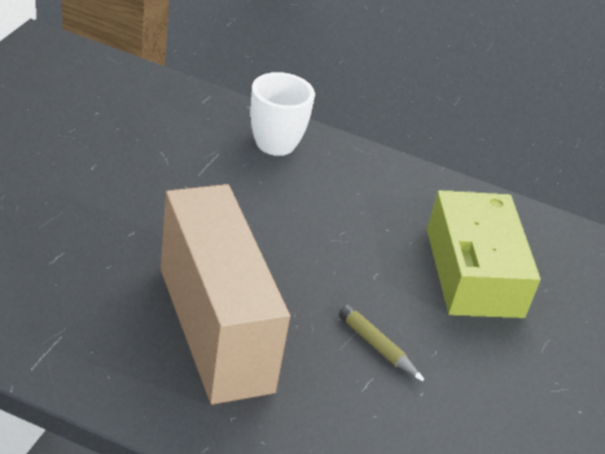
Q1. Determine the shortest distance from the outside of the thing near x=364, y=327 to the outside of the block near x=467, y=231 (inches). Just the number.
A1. 3.5

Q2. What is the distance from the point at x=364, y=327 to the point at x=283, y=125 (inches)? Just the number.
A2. 11.7

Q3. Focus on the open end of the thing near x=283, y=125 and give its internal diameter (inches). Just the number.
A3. 2.5

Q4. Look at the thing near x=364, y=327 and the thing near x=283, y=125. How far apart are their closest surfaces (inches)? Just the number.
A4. 10.3

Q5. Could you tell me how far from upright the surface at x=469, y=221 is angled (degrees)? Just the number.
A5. 89

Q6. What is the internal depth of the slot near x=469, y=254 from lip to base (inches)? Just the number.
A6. 0.5

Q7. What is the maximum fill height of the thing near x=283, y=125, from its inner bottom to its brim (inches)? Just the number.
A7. 2.8

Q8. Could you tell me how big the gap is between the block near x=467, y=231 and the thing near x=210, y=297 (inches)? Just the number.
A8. 8.5

